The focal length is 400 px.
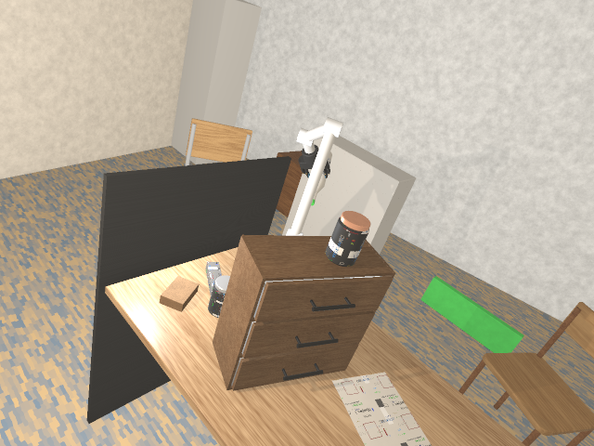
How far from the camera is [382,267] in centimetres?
111.7

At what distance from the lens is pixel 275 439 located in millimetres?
1024

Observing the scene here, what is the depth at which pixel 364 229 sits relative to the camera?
1006mm

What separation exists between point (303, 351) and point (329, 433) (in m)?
0.22

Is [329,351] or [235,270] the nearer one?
[235,270]

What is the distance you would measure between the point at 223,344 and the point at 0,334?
55.73 inches

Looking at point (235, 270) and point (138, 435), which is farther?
point (138, 435)

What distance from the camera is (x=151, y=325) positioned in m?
1.22

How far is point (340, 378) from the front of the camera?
49.51 inches

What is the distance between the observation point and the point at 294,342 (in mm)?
1084

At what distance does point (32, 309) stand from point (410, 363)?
73.67 inches

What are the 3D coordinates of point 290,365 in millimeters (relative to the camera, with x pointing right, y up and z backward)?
(-20, -405, -1138)

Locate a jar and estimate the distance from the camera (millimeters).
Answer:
(348, 238), 1010 millimeters

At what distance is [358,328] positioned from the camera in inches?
46.14

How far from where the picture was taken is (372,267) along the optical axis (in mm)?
1101

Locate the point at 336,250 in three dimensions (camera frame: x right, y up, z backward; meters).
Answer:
(0.102, -0.071, -1.037)

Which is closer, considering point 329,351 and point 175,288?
point 329,351

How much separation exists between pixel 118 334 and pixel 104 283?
0.29 m

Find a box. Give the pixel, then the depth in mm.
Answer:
[179,294], 1315 mm
